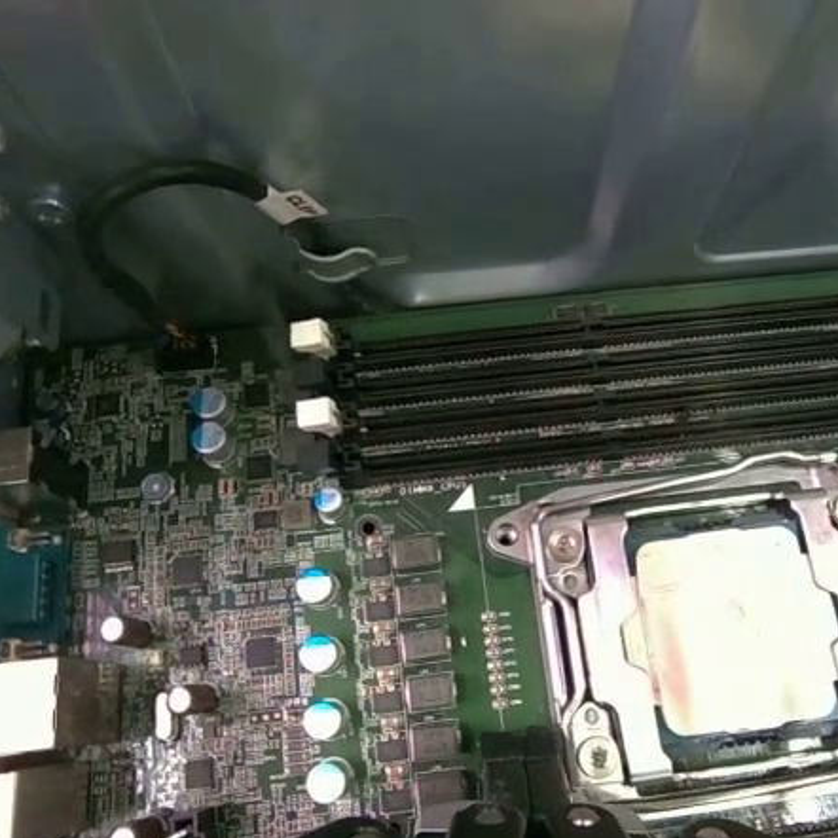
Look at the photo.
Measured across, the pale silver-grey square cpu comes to 45 millimetres.
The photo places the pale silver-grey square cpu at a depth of 166 millimetres.
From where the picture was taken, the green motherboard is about 175 millimetres away.
